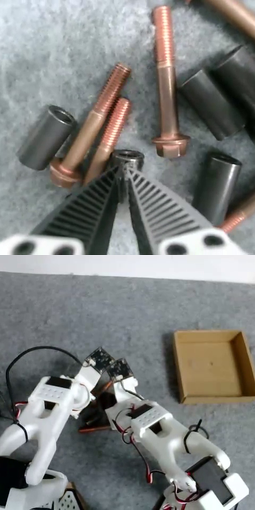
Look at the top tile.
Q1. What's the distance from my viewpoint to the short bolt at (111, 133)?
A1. 13.3 cm

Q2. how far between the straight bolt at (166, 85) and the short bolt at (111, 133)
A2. 4.0 cm

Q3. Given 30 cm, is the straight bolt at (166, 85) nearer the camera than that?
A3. yes

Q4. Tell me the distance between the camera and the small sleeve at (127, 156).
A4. 13.3 cm

